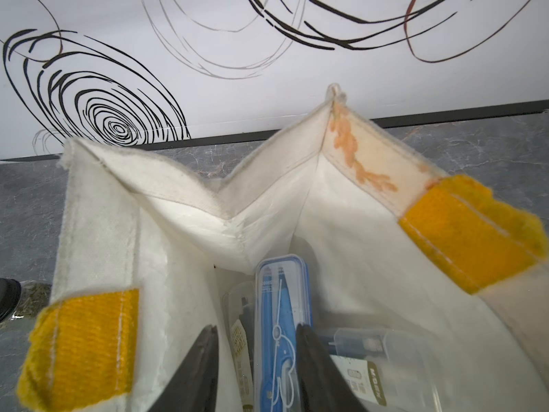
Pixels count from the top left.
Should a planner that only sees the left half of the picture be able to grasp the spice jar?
yes
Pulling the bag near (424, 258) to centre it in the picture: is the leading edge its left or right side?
left
